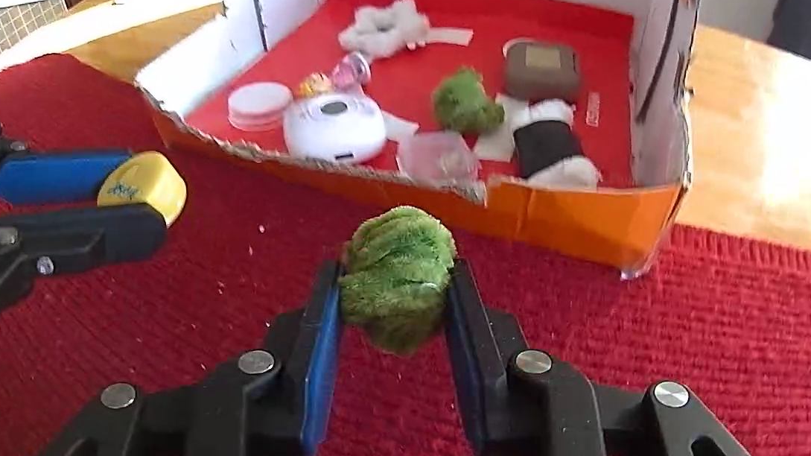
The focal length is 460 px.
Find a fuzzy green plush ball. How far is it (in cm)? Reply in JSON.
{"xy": [398, 285], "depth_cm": 10.5}
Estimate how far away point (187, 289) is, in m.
0.20
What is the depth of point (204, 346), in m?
0.17
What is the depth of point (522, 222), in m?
0.18
